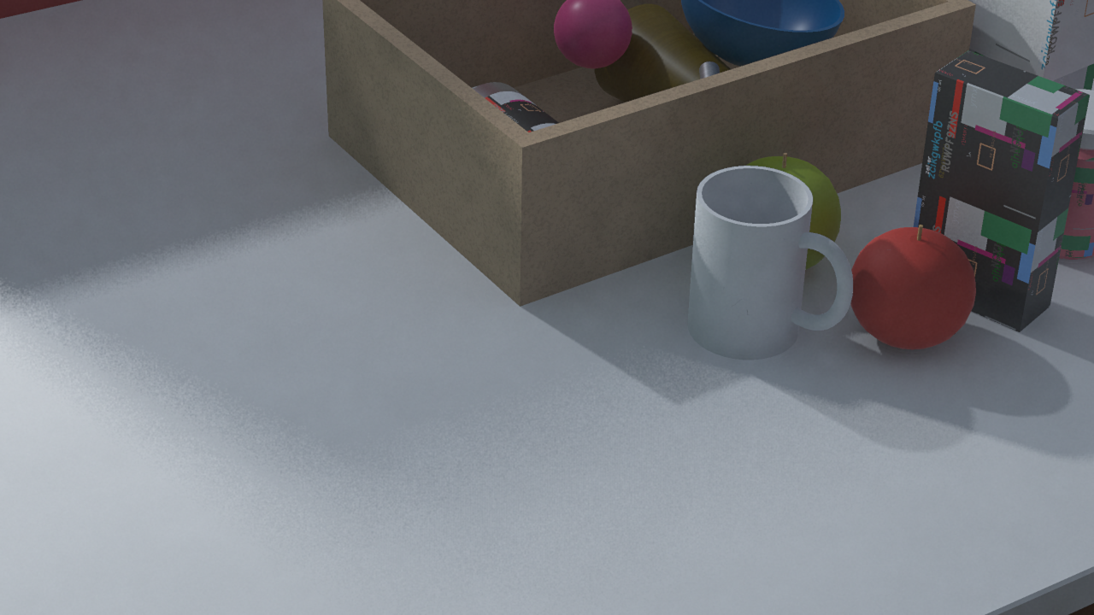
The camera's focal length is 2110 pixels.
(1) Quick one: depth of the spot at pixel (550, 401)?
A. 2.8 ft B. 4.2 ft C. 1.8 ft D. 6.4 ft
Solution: B
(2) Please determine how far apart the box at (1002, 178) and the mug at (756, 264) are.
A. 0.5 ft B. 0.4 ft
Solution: A
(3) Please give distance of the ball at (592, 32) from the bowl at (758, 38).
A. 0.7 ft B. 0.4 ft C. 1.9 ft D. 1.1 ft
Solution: B
